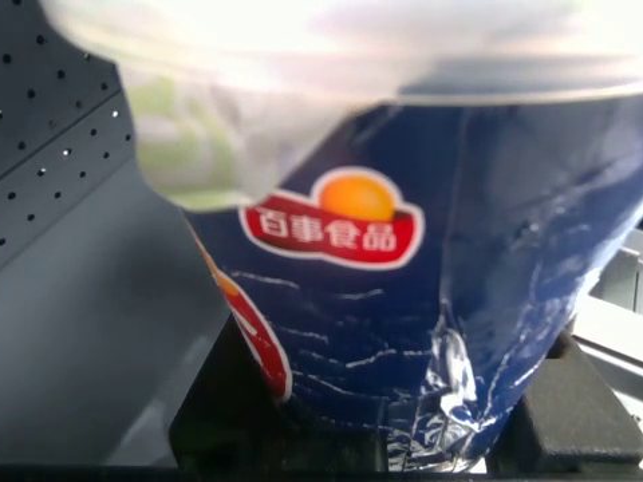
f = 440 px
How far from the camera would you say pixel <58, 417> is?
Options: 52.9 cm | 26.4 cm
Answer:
26.4 cm
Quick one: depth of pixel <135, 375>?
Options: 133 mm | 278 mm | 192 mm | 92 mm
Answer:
278 mm
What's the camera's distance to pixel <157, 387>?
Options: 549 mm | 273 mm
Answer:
273 mm
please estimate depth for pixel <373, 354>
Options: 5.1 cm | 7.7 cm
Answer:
5.1 cm
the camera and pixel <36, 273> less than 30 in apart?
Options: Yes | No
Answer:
Yes
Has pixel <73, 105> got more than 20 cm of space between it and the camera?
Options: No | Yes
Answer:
Yes
